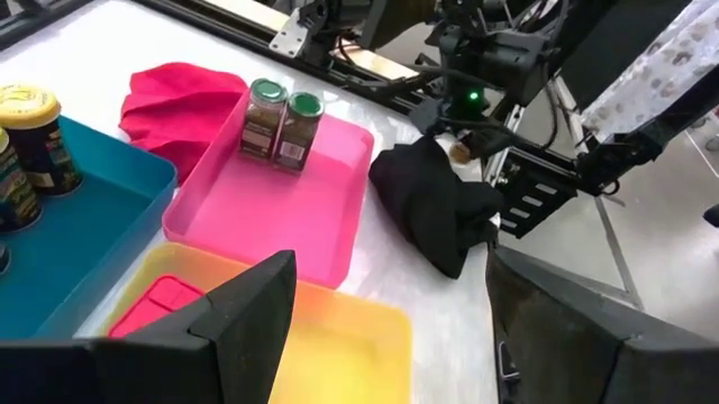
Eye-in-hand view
If a strip of tape covers one side edge of the picture far enough to hide the yellow-lidded spice jar at (28, 102) but not the small green-lidded spice jar at (306, 108), which edge is it on: right or left?
=> left
If a laser pointer held at the yellow-lidded spice jar at (28, 102) put its dot on the small green-lidded spice jar at (306, 108), in which direction across the image was it shining, right or left?
=> right
